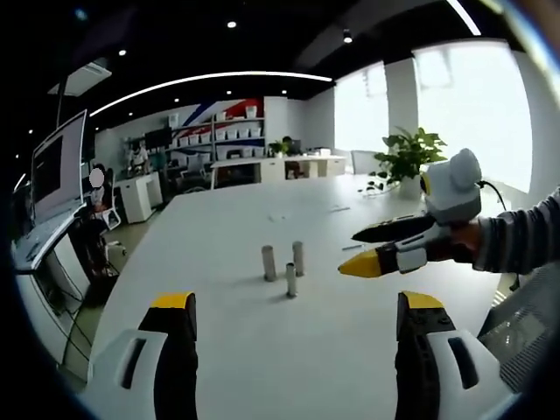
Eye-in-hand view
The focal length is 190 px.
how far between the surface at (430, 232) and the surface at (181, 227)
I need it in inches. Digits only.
25.1
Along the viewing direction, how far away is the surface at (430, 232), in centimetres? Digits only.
15.6
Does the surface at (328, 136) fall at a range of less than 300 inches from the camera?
yes
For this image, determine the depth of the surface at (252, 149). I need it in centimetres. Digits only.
483.8
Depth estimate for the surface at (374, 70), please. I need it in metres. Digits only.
2.519
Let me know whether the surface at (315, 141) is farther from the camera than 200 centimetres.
yes
